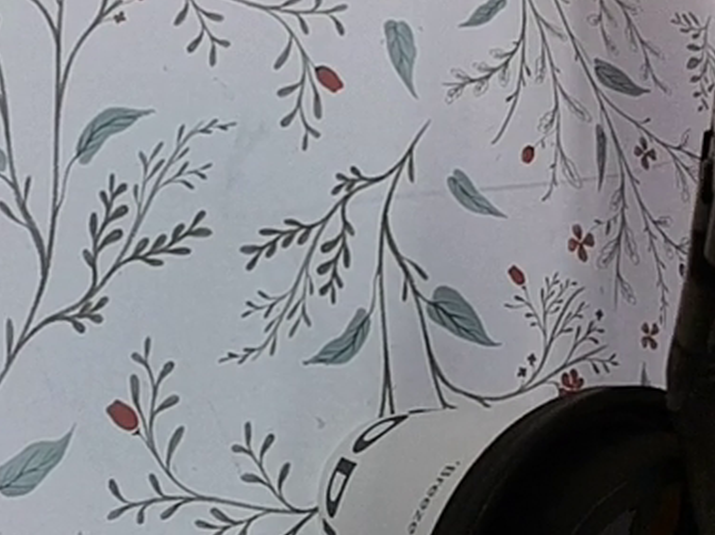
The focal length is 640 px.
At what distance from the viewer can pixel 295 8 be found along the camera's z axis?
220 millimetres

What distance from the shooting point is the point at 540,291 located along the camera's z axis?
24.2cm

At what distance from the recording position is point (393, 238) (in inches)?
8.76

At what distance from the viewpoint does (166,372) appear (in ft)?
0.62

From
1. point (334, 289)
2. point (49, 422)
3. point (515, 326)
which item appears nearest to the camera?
point (49, 422)

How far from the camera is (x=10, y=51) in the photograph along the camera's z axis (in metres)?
0.18

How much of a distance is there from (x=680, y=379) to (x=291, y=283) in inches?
5.82

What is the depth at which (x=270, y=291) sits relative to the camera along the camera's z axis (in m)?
0.20

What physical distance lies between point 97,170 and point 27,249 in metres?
0.03

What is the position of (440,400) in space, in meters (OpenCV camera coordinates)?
(0.029, 0.047, 0.222)

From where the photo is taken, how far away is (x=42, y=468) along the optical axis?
173mm

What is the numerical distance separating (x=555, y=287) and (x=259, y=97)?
0.13m

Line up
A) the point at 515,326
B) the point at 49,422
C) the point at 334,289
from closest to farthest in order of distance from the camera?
the point at 49,422
the point at 334,289
the point at 515,326

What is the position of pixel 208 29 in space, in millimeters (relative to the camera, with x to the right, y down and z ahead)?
(-51, -83, 208)

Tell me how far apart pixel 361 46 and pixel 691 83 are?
183 mm

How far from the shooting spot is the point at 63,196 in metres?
0.18

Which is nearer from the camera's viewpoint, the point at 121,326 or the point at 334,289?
the point at 121,326

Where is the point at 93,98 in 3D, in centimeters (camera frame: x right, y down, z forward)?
(-8.5, -5.5, 19.2)

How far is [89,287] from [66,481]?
0.198ft

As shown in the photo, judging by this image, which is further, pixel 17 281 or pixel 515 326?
pixel 515 326

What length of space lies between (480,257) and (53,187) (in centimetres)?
14.9

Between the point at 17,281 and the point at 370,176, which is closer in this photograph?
the point at 17,281

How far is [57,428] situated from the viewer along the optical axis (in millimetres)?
176
